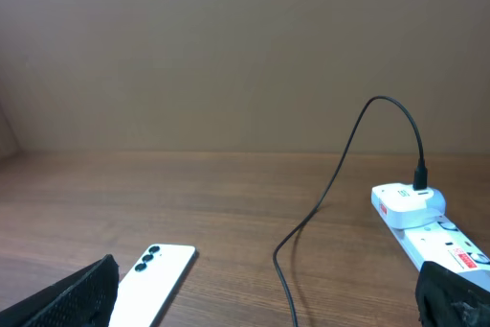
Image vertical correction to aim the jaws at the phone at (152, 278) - down
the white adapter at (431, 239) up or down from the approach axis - down
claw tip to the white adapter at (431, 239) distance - 11.8in
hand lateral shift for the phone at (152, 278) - left by 5.3in
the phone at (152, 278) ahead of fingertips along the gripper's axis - 7.8in
